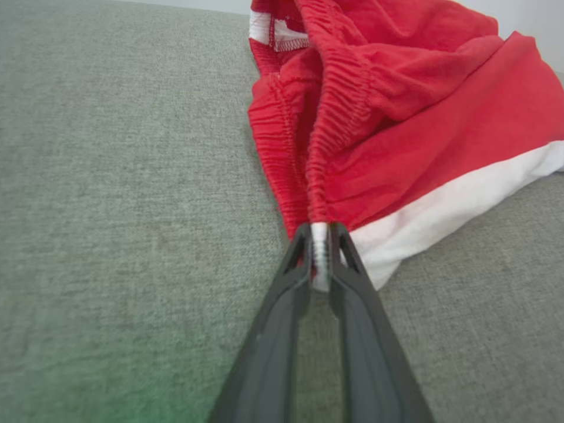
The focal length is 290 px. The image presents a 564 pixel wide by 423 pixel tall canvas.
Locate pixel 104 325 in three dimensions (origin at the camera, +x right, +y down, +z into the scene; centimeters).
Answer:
(-5.1, 3.3, 8.4)

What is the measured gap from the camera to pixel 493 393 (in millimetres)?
85

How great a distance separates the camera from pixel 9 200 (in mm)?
103

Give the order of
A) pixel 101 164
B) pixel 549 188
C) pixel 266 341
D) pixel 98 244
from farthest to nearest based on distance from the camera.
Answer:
pixel 549 188 > pixel 101 164 > pixel 98 244 > pixel 266 341

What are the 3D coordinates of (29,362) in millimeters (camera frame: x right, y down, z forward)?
(-67, 40, 76)

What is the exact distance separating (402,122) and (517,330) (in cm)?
10.5

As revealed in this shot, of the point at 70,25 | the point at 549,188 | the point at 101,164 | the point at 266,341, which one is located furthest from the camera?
the point at 70,25

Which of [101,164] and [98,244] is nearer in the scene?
[98,244]

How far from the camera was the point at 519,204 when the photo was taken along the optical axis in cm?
14.3

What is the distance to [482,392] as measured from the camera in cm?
8.5

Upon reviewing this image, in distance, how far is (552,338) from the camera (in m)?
0.098

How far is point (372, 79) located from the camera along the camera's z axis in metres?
0.122

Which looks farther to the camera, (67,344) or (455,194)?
(455,194)

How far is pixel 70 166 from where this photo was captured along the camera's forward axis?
11.6 cm

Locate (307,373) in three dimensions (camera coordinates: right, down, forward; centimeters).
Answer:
(0.8, 4.9, 8.3)

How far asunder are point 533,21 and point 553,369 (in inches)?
28.07

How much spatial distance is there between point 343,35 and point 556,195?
160 millimetres

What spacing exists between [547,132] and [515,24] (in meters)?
0.550

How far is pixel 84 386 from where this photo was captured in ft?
0.247

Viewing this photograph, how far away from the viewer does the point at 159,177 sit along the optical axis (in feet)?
0.387

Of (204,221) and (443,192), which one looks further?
(443,192)

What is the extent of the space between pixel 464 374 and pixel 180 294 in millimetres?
100

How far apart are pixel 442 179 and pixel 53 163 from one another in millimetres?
169
